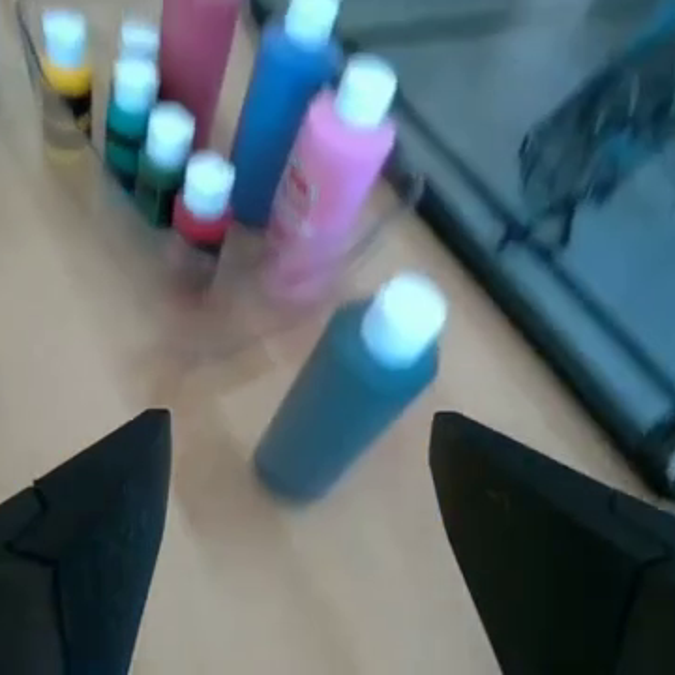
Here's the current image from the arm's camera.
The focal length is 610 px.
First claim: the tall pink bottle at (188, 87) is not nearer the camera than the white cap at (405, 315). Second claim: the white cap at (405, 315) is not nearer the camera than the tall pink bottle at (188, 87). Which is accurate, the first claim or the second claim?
The first claim

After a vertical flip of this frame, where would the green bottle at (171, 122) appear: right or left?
Left

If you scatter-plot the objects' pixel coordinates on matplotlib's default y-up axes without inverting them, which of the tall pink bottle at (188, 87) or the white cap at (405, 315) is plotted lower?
The tall pink bottle

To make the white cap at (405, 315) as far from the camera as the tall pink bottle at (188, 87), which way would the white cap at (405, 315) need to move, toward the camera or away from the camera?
Away from the camera

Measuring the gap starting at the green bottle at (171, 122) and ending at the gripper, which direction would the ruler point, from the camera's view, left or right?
Right

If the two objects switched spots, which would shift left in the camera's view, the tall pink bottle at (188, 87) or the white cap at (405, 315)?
The white cap

